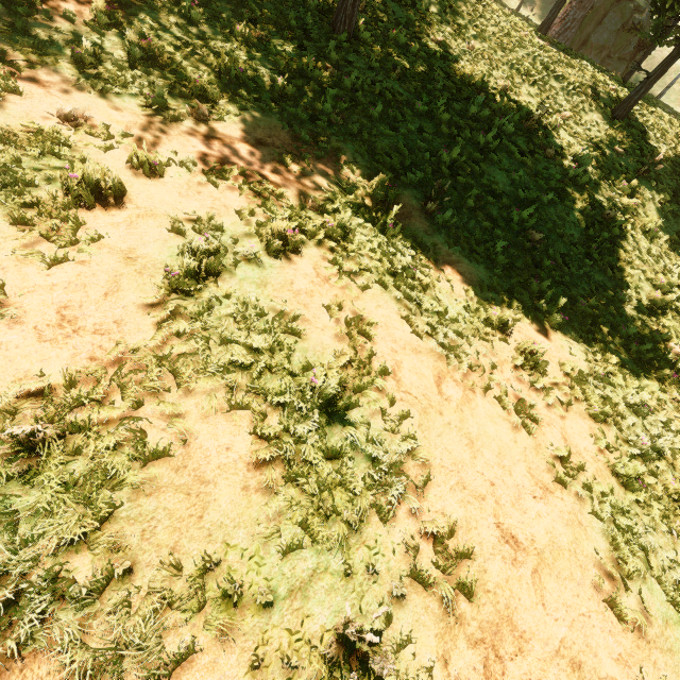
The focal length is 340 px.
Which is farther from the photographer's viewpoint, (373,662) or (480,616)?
(480,616)

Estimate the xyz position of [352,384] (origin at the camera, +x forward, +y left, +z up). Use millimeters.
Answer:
(4203, -151, -545)

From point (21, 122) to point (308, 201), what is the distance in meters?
4.37

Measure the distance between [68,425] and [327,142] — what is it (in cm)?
739

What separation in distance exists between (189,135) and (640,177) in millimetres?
14131

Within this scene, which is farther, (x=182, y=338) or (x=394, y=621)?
(x=182, y=338)

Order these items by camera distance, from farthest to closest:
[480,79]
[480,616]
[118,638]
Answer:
[480,79], [480,616], [118,638]

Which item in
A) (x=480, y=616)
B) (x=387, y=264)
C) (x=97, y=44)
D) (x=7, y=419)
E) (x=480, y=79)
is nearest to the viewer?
(x=7, y=419)

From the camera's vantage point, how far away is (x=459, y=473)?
4.25 m

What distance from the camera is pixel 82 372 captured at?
3.22 m

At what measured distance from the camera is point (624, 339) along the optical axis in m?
7.91

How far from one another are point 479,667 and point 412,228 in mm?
6890

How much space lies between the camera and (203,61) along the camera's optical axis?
7645 millimetres

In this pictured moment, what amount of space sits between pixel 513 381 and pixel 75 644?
594 centimetres

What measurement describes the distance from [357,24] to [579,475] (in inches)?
520

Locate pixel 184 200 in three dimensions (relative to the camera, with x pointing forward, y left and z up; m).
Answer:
(5.22, 2.39, 2.15)

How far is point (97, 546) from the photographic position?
8.70ft

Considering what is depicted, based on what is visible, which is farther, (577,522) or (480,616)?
(577,522)

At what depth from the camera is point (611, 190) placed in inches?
422

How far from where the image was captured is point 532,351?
6414 mm

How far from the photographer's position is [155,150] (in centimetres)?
572

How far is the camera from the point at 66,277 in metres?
3.81

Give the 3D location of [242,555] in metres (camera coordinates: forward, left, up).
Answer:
(2.98, 0.85, -1.88)
